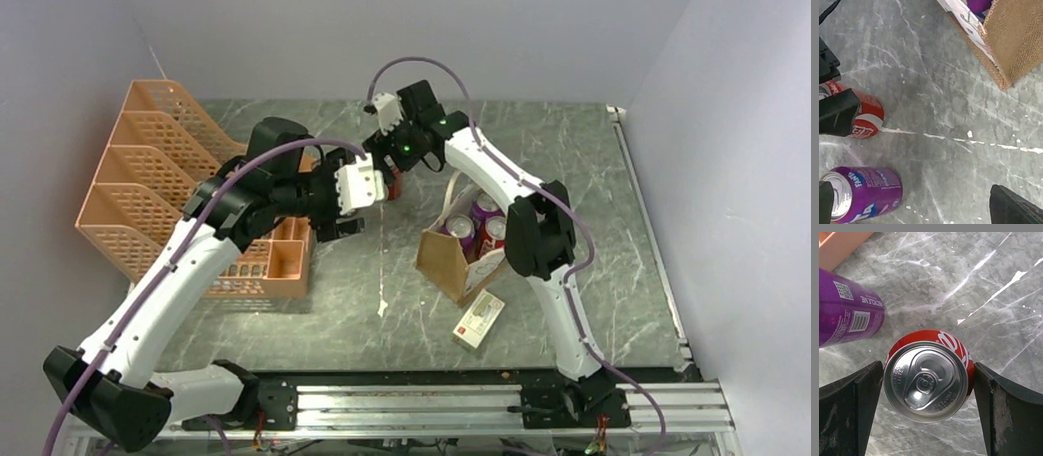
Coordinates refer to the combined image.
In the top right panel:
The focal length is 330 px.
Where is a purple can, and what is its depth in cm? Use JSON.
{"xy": [866, 192], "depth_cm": 36.7}
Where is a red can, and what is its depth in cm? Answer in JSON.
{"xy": [870, 109], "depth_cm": 43.1}
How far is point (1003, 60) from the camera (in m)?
0.342
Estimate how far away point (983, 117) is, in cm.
41.1
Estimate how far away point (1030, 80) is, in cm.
38.9
